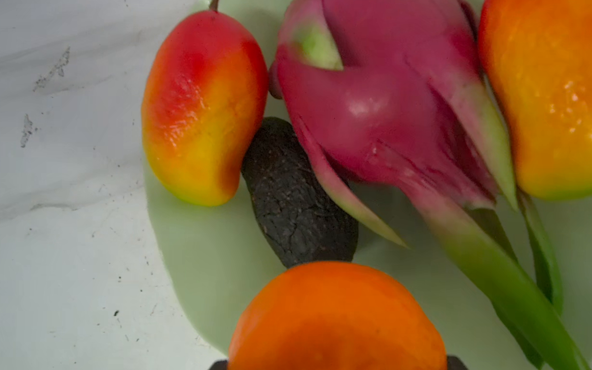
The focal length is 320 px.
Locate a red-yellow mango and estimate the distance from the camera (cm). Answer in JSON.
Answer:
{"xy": [202, 107], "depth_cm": 13.7}

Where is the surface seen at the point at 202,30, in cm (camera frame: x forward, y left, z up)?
(14.1, 3.8, 6.0)

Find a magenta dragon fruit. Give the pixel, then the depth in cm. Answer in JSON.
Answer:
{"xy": [375, 76], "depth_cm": 10.8}

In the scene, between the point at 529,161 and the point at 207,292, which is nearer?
the point at 529,161

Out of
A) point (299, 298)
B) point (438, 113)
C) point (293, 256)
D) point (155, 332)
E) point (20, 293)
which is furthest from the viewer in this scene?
point (20, 293)

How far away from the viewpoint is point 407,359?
73 millimetres

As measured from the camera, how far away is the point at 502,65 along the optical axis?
9.9 centimetres

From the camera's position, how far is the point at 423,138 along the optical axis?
111 mm

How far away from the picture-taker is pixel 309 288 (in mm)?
85

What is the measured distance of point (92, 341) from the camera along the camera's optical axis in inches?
9.56

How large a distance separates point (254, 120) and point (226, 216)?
0.051 meters

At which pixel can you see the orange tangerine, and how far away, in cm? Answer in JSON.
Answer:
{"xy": [337, 311], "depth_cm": 7.9}

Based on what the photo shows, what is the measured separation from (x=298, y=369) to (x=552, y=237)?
10.2cm

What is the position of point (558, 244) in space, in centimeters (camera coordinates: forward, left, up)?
(10.8, -9.7, -2.0)

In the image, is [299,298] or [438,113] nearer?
[299,298]

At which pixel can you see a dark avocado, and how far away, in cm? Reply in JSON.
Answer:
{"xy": [291, 200], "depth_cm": 15.1}

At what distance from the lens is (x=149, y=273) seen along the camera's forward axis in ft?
0.776

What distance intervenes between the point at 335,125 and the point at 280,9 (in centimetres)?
9.8

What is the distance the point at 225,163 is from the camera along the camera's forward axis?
152 millimetres

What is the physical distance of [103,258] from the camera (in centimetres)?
25.3

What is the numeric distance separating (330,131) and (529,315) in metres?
0.091
